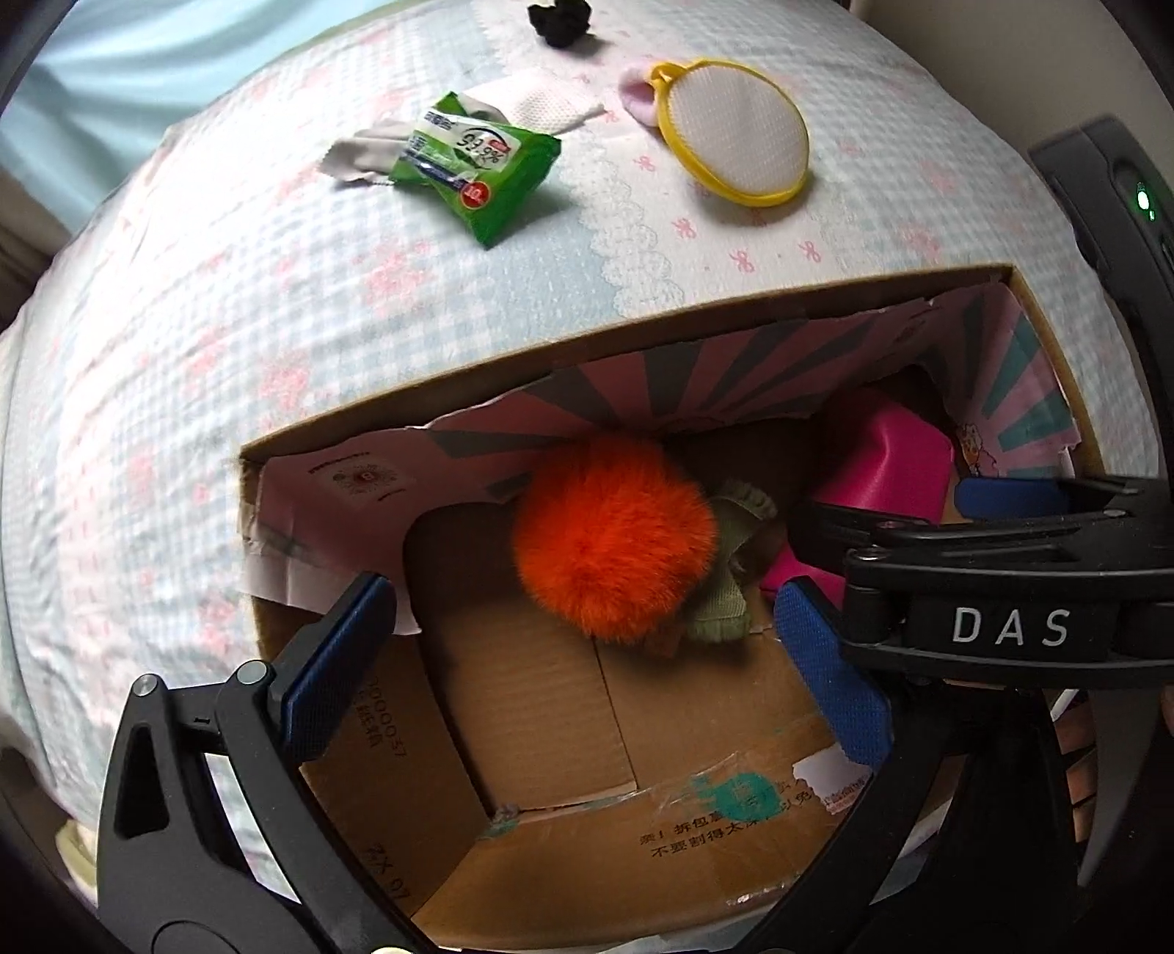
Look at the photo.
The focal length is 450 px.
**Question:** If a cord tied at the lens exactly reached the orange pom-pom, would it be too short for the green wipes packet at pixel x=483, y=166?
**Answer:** yes

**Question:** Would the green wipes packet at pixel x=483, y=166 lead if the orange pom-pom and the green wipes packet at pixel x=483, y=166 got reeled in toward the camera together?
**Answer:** no

